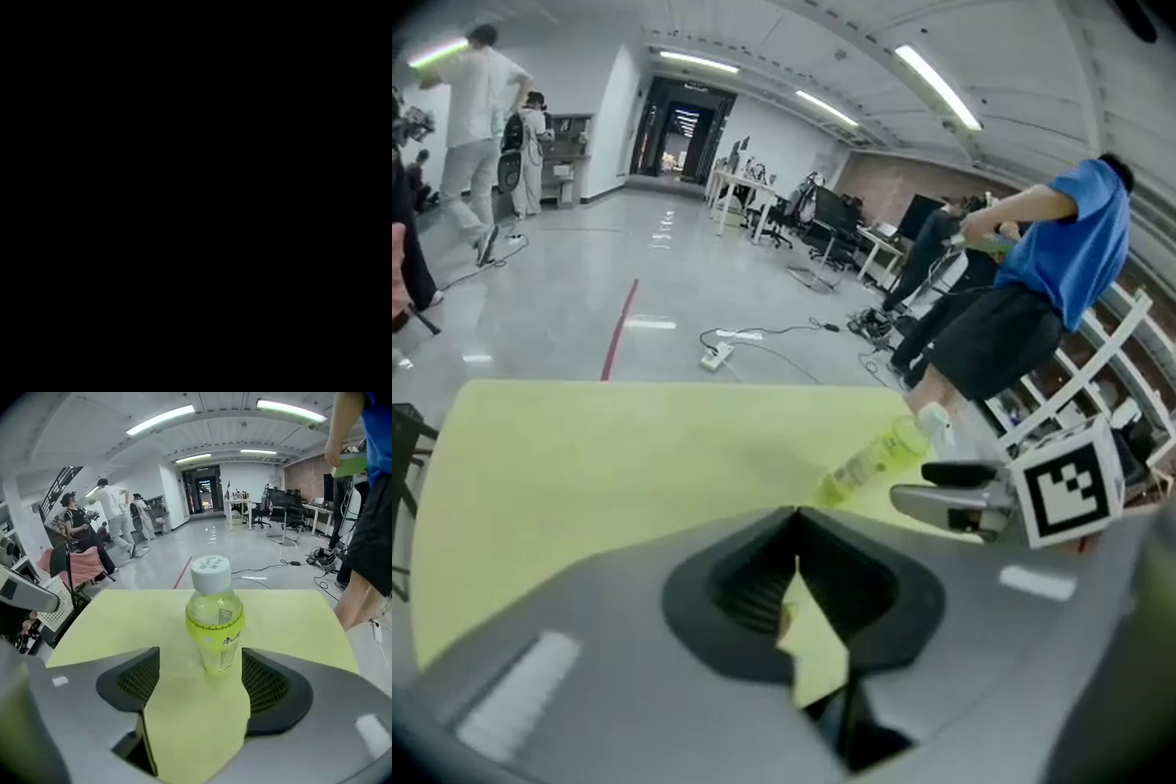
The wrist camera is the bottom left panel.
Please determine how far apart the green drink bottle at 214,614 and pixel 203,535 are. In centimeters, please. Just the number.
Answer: 295.2
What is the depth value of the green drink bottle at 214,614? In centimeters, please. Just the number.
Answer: 9.0
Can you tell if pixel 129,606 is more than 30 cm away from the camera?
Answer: Yes
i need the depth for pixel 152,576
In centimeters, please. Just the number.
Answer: 148.5
